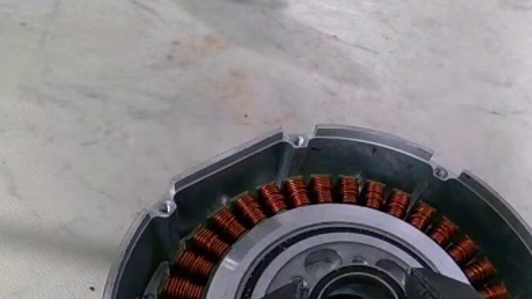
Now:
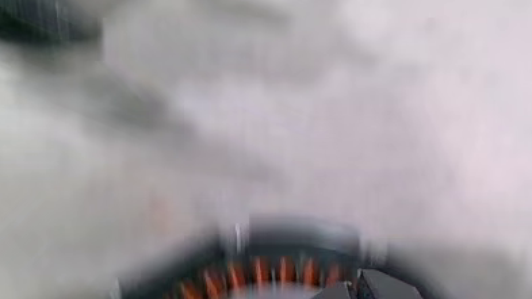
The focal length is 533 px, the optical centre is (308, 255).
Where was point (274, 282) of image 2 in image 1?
moved
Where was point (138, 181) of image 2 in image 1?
[222, 59]
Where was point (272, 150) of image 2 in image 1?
[364, 57]
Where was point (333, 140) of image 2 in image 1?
[427, 59]
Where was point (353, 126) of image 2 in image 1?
[449, 49]
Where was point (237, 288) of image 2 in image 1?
moved
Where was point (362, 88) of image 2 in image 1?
[461, 12]
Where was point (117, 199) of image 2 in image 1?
[198, 73]
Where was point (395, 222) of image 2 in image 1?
[481, 157]
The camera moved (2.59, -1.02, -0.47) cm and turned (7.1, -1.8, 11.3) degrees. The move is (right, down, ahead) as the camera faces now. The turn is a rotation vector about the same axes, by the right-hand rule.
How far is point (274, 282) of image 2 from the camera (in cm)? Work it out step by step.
Same point in image 1: it moved, so can't triangulate
Depth ≈ 14.2 cm
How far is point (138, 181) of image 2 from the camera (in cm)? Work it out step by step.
Same point in image 1: (222, 59)
Lens distortion: small
With the camera's turn undone = (222, 59) rotated by (-7.1, 1.8, -11.3) degrees = (213, 149)
Disparity in x = 213 − 138 = 75 px
Pixels from centre = 213 − 308 = -95 px
Depth = (focal length × move right − pixels from centre × move ahead) / disparity = (533 × 2.59 − (-95) × (-0.47)) / 75 = (1380.47 − 44.65) / 75 = 1335.82 / 75 = 17.8 cm
